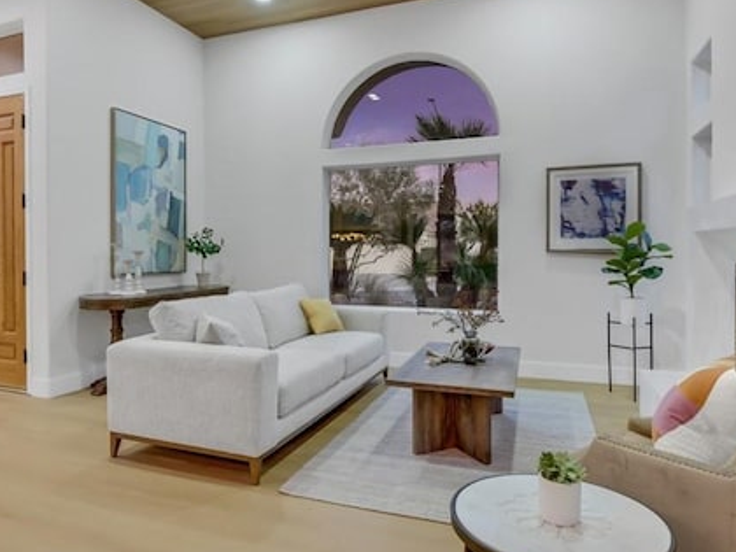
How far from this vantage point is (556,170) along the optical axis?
481cm

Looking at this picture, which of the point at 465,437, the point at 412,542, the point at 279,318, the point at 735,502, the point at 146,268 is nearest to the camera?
the point at 735,502

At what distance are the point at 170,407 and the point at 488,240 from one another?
11.3 feet

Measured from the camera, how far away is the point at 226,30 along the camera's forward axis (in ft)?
18.5

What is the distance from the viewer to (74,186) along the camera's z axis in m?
4.21

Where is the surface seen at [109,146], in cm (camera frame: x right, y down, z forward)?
(-234, -117, 456)

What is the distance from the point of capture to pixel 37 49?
393 cm

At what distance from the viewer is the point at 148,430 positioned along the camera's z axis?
2.88m

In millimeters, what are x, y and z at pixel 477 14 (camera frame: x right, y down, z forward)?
(1024, -2473, 4927)

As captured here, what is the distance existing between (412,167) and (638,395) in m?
2.82

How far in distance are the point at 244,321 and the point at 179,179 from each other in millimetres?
2540

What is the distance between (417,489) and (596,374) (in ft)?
8.98

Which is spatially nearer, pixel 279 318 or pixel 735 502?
pixel 735 502

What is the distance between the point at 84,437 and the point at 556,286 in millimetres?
3926

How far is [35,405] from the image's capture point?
3.88m

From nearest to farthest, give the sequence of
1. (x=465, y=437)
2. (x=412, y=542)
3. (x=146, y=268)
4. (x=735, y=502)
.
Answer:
(x=735, y=502) → (x=412, y=542) → (x=465, y=437) → (x=146, y=268)

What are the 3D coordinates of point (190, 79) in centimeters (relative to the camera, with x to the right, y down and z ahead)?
(-200, -220, 566)

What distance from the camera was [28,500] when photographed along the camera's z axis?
2464mm

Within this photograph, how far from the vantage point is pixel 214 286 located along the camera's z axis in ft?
17.9

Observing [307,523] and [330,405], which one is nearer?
[307,523]

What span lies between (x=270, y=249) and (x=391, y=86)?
217 centimetres

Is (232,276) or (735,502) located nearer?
(735,502)

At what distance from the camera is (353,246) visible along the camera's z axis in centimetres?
569
